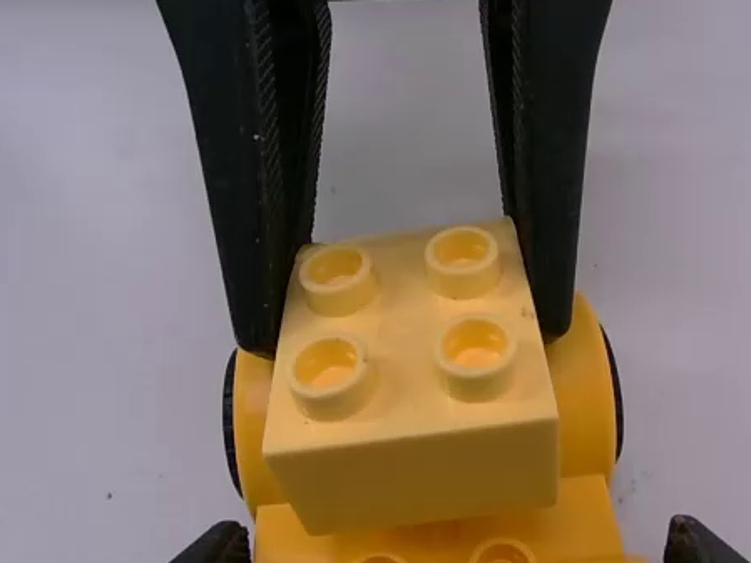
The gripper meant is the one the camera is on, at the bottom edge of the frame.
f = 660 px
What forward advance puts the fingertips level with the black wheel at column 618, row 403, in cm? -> 1.8 centimetres
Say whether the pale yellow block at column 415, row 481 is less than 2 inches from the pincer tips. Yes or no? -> yes
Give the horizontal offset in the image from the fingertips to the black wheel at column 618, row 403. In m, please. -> 0.026 metres to the right
